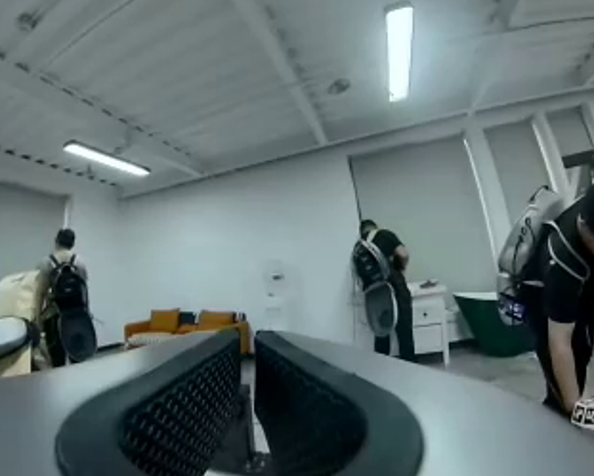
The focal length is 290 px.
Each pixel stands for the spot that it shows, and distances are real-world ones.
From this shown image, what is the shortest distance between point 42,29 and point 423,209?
4.141m

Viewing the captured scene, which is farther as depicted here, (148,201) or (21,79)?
(148,201)

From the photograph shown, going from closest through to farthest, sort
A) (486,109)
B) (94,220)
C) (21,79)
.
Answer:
(21,79), (486,109), (94,220)

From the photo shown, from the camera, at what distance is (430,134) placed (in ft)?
11.309

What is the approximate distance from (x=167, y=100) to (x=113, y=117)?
650 millimetres

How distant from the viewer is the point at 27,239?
3.118 m

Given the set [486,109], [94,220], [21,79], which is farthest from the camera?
[94,220]

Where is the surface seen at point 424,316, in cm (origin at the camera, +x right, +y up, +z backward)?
(125.8, -78.4, -281.8)

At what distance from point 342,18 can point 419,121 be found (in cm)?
186.5

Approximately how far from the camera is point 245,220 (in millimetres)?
3990

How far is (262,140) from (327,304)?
2247 millimetres

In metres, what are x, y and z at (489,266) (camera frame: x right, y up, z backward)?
(2.288, -0.397, -3.248)

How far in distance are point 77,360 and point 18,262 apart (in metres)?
2.324

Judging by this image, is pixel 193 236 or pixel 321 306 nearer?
pixel 321 306

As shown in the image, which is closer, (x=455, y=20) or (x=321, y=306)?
(x=455, y=20)

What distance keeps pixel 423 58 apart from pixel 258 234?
9.361 feet

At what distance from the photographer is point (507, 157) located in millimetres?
3179

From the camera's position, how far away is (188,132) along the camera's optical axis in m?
3.036

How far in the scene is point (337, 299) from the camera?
3.631 m

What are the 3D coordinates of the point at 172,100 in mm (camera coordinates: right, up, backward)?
(-1170, 1300, -2371)

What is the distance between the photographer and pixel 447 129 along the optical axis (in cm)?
338.1

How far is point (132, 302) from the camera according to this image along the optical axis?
4.371m

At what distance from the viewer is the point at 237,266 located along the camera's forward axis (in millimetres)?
3973
